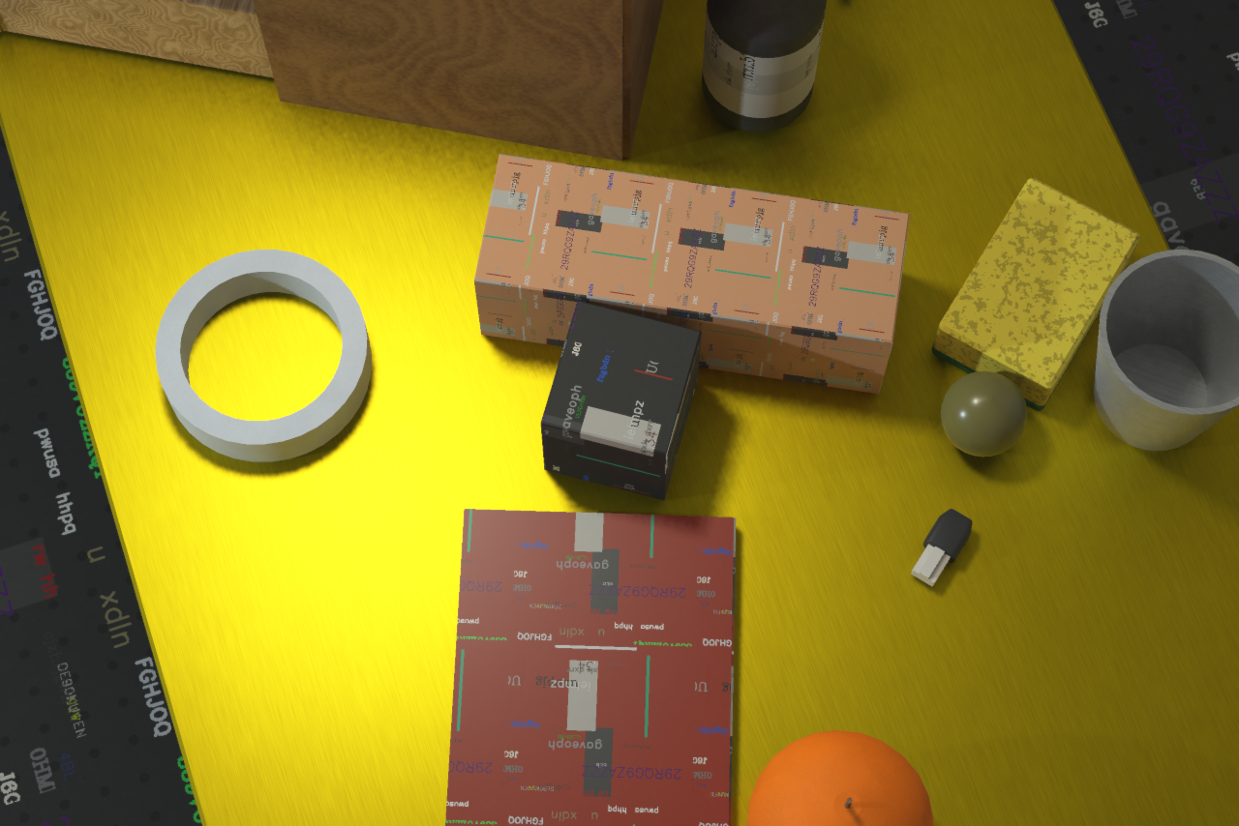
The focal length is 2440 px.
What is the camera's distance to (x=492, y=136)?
3.965 ft

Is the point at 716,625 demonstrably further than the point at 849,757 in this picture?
Yes

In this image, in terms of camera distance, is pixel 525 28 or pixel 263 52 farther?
pixel 263 52

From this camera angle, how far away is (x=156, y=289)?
1.181 metres

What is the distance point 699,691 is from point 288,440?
8.73 inches

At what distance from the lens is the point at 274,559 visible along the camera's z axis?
1.132m

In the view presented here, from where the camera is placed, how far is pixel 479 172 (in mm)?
1204

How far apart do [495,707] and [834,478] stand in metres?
0.194

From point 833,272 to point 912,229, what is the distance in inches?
3.72

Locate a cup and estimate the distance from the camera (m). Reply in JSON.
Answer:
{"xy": [1168, 348], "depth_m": 1.166}

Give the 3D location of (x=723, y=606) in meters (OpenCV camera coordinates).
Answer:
(0.047, 0.088, 1.112)

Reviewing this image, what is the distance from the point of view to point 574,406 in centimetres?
109.1

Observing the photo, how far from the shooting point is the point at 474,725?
109.2 cm

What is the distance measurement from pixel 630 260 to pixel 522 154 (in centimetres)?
12.1

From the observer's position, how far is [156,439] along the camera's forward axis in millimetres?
1153

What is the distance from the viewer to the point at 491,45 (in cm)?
112.3

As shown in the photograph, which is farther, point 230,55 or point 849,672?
point 230,55

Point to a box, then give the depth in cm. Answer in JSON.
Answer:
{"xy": [620, 399], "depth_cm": 109.2}

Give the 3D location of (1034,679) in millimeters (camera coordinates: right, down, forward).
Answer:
(189, 121, 1112)
